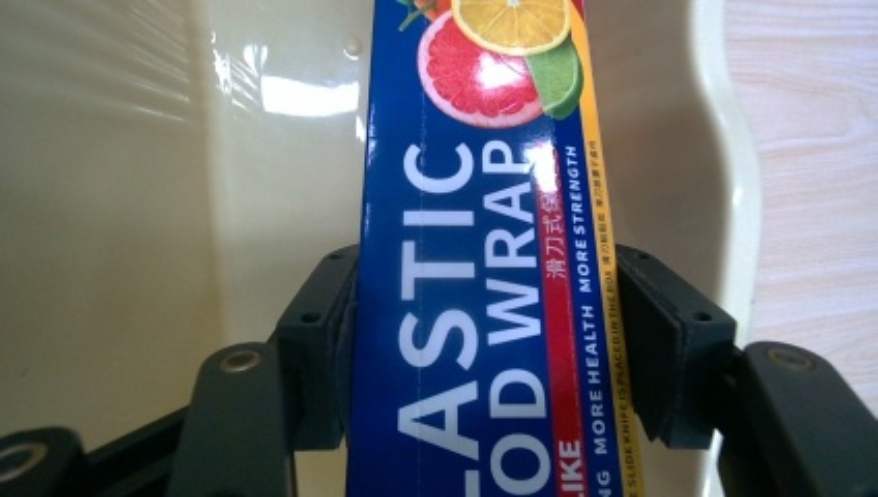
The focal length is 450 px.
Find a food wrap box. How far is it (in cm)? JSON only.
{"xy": [491, 415], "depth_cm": 8.2}
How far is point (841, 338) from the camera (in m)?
0.325
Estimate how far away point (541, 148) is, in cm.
9.5
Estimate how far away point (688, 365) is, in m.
0.072
